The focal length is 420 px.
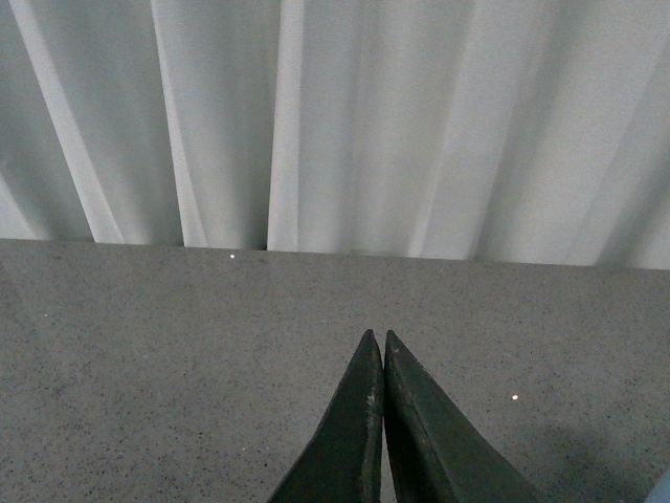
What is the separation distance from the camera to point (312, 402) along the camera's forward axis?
0.401 meters

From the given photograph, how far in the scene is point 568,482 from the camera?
34.4cm

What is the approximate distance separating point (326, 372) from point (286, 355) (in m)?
0.048

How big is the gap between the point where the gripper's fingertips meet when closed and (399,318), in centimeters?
41.7

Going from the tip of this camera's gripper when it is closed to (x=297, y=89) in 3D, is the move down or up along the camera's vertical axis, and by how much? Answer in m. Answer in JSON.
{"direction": "up", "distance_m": 0.207}

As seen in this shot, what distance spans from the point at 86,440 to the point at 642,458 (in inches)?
19.18

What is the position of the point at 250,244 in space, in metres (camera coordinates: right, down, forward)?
(-0.127, -0.020, 0.636)

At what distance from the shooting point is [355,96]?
1.622 feet

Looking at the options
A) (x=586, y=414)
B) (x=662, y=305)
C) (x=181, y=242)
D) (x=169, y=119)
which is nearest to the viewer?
(x=586, y=414)

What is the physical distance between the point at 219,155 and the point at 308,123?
0.410 ft

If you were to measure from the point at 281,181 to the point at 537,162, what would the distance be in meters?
0.331

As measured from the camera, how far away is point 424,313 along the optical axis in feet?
1.695

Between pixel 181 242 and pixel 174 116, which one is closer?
pixel 174 116

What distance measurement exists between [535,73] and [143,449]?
1.830 ft

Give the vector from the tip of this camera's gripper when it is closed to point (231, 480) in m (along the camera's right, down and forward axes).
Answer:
(-0.092, 0.159, 0.234)

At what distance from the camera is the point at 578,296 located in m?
0.559

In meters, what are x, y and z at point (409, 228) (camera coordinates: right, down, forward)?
(0.111, -0.042, 0.616)

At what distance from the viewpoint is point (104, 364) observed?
0.431 metres

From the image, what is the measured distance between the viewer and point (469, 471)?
60mm

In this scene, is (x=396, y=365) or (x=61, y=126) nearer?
(x=396, y=365)

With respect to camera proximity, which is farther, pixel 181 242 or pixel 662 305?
pixel 181 242

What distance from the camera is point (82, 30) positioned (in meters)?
0.453

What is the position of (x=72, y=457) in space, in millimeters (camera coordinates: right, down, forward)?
(-219, 167, 347)

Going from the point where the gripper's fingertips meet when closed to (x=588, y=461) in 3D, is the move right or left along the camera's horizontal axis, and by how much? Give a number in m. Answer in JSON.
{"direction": "right", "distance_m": 0.213}

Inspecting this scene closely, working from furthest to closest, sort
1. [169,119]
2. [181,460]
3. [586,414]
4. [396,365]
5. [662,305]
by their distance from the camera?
[662,305]
[169,119]
[586,414]
[181,460]
[396,365]

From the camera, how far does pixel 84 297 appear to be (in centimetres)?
52.1

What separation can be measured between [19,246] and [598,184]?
0.809m
